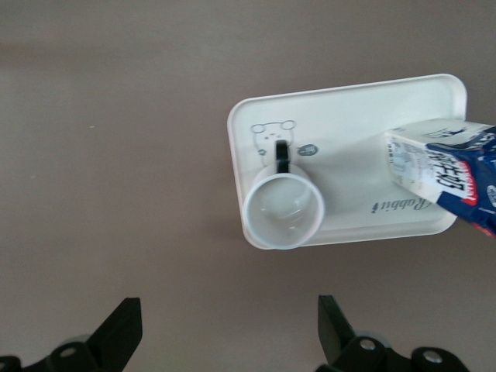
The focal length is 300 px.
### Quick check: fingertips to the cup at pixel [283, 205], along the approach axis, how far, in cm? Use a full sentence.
The axial distance from the jaws to the cup at pixel [283, 205] is 27.8 centimeters.

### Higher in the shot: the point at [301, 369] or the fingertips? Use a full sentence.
In the shot, the fingertips appear higher than the point at [301, 369].

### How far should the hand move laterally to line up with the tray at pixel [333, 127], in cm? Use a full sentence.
To line the gripper up with the tray at pixel [333, 127], it needs to move 12.2 centimeters to the right.

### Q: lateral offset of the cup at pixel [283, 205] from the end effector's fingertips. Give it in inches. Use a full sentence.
To line the gripper up with the cup at pixel [283, 205], it needs to move 2.3 inches to the right.

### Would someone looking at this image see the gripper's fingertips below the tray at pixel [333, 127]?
Yes.

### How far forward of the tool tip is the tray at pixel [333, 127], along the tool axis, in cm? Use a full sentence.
Ignoring sideways offset, the tray at pixel [333, 127] is ahead of the fingertips along the gripper's axis by 25.2 centimeters.

